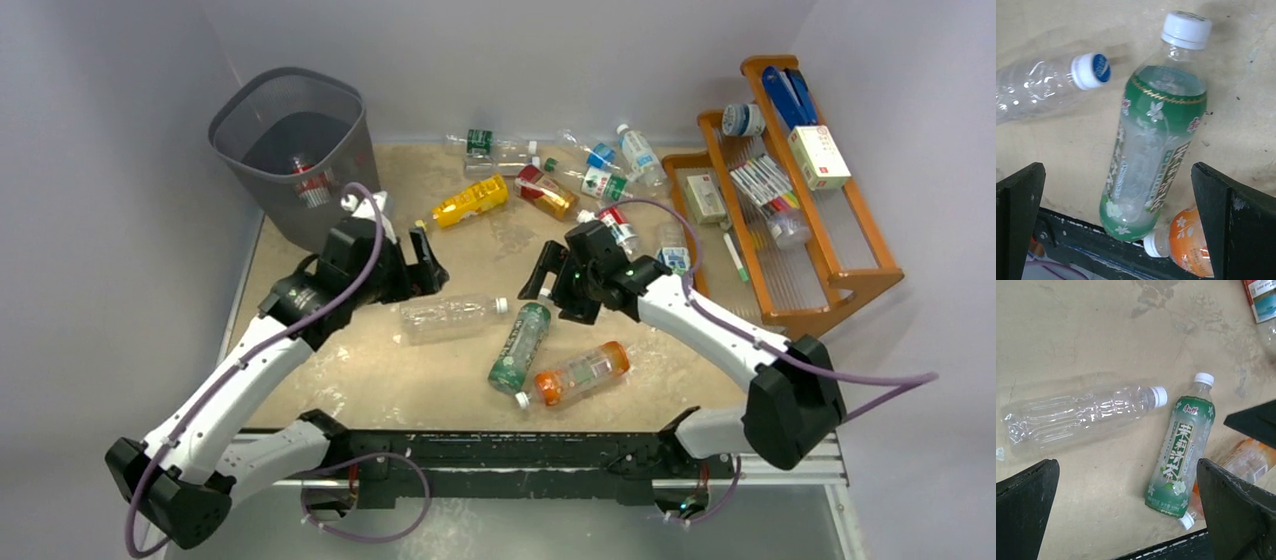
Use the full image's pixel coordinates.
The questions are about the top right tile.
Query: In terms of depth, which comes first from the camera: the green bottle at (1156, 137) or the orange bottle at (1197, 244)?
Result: the green bottle
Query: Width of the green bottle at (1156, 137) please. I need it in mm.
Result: about 58 mm
